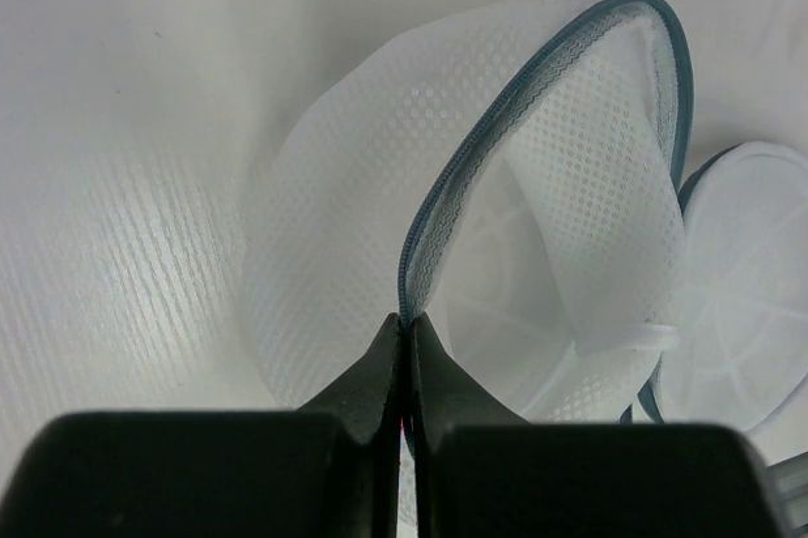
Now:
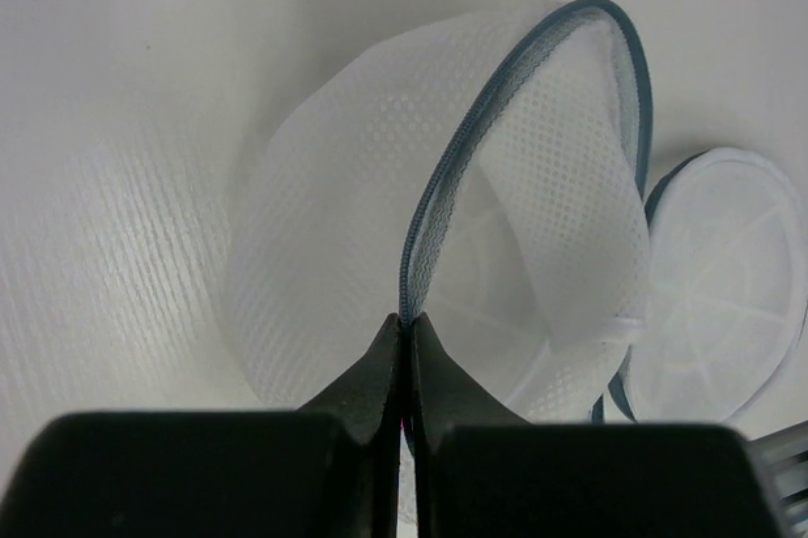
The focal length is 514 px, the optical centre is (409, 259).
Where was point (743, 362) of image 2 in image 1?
[775, 364]
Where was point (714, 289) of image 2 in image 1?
[745, 288]
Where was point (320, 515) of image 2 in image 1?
on the gripper
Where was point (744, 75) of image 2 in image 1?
[778, 63]
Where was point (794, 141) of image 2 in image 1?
out of view
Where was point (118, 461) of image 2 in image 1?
on the gripper
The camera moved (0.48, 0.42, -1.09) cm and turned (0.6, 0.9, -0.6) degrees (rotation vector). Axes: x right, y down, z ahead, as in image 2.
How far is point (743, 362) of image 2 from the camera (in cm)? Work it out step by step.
Match in image 1: (775, 364)
Lens distortion: small
Without the rotation = (775, 364) rotated by (-0.6, -0.9, 0.6) degrees = (763, 372)
Disparity in x = 763 - 743 = 20 px
Pixels from centre = 763 - 409 = 354 px
Depth = (focal length * move right - pixels from centre * move ahead) / disparity = (514 * 0.48 - 354 * (-1.09)) / 20 = (246.72 - (-385.86)) / 20 = 632.58 / 20 = 31.6 cm
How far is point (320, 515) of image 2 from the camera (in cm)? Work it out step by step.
Match in image 1: it moves with the camera, so can't triangulate
Depth ~ 3.4 cm
